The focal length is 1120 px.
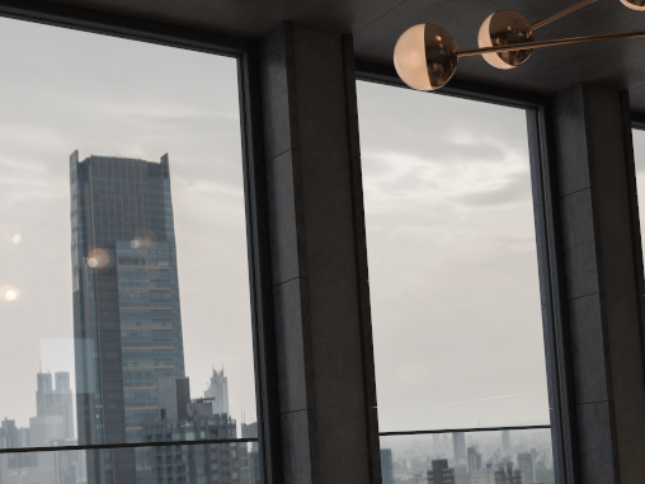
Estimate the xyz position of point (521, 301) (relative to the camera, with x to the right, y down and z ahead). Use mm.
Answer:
(1107, 329, 6198)

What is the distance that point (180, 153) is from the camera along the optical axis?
208 inches

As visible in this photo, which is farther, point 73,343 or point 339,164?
point 339,164

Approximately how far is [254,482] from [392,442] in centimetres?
81

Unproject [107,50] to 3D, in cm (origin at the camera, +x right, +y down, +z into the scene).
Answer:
(-95, -84, 521)

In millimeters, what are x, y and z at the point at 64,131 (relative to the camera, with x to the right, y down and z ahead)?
(-1103, -464, 5019)

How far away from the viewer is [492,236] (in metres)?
6.18

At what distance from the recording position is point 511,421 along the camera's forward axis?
5988mm

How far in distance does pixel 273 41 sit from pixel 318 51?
213mm

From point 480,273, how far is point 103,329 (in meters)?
2.16

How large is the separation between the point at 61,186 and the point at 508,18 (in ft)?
7.08

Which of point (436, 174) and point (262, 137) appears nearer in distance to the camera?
point (262, 137)

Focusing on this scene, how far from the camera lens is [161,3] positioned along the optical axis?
5.14m

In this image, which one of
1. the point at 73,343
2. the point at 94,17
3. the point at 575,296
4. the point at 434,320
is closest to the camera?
the point at 73,343

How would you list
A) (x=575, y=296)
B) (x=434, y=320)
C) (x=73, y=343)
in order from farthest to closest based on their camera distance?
1. (x=575, y=296)
2. (x=434, y=320)
3. (x=73, y=343)

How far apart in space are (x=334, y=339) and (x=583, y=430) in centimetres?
179

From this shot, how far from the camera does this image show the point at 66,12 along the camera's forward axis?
510cm

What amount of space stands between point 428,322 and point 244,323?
3.53ft

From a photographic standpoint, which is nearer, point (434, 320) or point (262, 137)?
point (262, 137)

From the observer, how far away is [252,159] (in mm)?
5446

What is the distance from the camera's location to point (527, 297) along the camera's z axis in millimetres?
6231

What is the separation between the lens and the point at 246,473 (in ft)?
16.8

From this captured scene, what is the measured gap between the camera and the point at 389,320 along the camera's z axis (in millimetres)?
5703
